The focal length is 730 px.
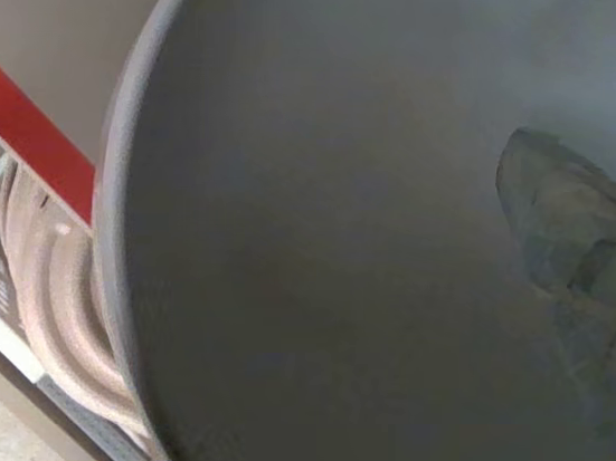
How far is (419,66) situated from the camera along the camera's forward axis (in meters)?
0.136

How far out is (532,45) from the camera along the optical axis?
0.460 ft

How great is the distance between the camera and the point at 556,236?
0.118 metres

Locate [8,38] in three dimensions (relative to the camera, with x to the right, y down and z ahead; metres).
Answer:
(-0.057, -0.037, 0.131)

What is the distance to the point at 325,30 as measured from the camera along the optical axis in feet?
0.411

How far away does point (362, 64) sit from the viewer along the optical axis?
131 millimetres

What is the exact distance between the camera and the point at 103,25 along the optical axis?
13.7 cm

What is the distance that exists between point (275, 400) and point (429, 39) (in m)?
0.069

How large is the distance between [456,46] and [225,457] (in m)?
0.083

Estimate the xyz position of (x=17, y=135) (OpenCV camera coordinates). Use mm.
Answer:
(-57, -18, 134)

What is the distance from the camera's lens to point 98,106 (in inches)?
5.49

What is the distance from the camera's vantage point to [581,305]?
0.112 m

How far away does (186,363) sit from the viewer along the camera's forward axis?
3.91 inches

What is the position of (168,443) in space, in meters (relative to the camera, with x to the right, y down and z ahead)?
(-0.018, 0.027, 0.092)
